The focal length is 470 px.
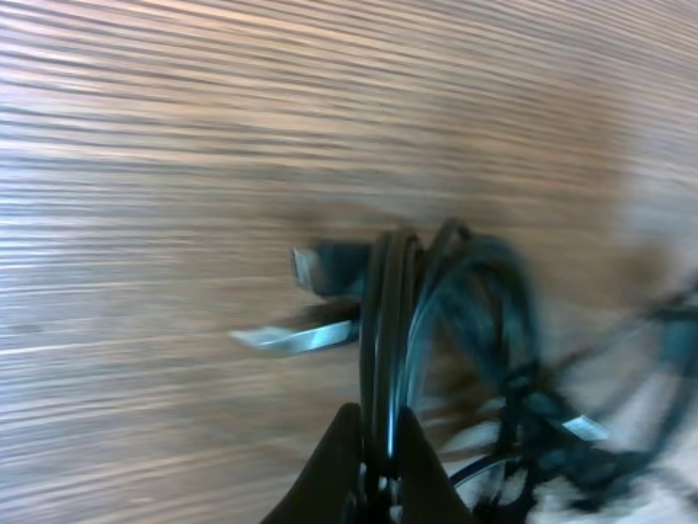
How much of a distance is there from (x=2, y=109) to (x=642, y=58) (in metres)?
0.219

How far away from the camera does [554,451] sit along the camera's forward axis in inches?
6.57

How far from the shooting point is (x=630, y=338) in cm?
19.8

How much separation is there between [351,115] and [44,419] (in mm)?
114

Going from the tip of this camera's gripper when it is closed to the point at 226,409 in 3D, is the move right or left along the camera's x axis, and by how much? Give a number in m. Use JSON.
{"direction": "left", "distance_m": 0.040}

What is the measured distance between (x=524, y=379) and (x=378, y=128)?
10.0 cm

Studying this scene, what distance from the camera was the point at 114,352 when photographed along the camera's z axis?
0.406 feet

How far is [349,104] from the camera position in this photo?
0.464ft

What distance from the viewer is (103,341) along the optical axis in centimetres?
12.3

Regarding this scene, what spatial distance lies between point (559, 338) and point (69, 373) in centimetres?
16.4

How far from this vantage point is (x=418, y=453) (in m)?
0.071

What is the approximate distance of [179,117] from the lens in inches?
4.91

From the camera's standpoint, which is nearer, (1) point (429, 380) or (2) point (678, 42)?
(1) point (429, 380)

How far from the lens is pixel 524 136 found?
0.167 metres

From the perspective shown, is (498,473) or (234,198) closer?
(234,198)

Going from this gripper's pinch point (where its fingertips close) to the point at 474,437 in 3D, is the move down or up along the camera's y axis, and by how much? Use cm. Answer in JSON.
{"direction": "down", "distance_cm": 2.9}

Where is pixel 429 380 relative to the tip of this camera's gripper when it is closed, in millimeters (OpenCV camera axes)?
(22, 6, 63)

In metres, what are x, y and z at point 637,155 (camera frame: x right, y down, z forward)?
(0.122, -0.045, 0.190)

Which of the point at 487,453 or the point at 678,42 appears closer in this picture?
the point at 487,453

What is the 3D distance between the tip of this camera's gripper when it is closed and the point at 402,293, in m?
0.029

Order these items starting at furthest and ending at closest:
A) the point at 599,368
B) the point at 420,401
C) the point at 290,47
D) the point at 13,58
the point at 599,368 > the point at 420,401 > the point at 290,47 > the point at 13,58

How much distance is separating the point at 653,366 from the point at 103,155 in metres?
0.229

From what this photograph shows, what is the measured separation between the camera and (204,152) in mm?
128

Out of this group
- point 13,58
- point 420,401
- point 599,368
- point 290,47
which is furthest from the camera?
point 599,368

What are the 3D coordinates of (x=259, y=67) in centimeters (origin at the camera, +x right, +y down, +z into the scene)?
(-2.4, -5.3, 13.1)

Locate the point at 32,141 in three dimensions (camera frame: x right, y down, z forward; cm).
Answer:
(-7.3, -2.8, 11.4)

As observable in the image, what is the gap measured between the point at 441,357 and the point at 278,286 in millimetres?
62
